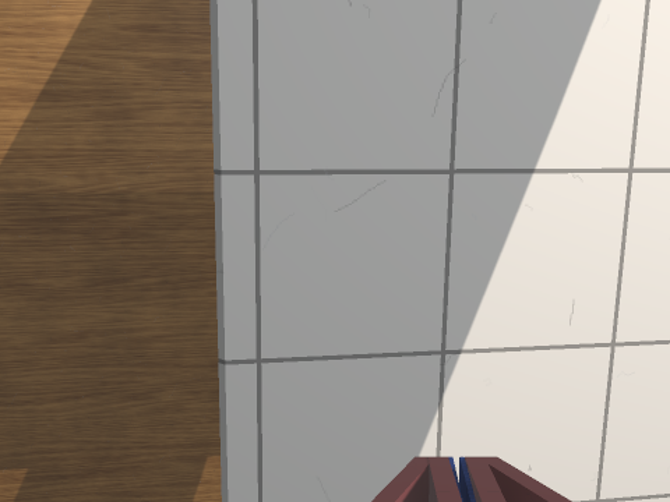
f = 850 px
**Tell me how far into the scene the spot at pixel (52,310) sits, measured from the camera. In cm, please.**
Around 108.5 centimeters

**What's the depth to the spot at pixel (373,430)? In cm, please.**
Around 26.7 centimeters

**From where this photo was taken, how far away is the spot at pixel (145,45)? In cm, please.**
Around 102.0 centimeters

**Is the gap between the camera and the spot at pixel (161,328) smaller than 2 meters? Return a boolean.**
True

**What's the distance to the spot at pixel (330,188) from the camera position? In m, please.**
Around 0.246 meters

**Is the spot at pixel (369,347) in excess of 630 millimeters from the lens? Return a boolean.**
False

